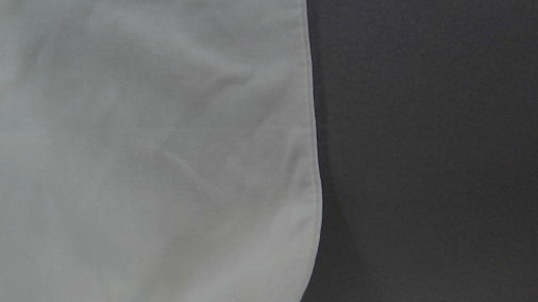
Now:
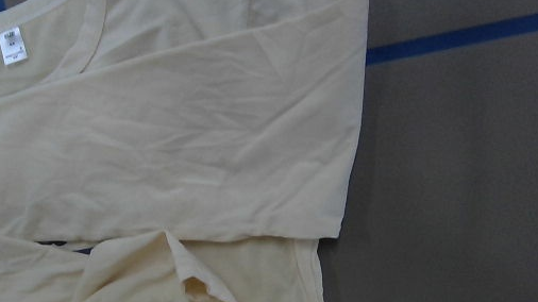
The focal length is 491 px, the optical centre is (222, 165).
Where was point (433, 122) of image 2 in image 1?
out of view
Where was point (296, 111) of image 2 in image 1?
out of view
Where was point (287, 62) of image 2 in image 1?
out of view
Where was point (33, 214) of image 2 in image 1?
out of view
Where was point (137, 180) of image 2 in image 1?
out of view
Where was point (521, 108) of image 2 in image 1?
out of view
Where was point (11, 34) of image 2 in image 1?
out of view
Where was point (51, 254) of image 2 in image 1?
out of view
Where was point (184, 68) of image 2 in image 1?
out of view
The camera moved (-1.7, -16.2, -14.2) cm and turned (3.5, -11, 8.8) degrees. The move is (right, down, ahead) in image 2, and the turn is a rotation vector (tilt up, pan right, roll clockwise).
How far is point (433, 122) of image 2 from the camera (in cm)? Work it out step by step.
Match in image 1: out of view, so can't triangulate
Depth ≈ 30.4 cm
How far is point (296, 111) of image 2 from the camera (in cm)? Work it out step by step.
Match in image 1: out of view, so can't triangulate
Depth ≈ 32.3 cm
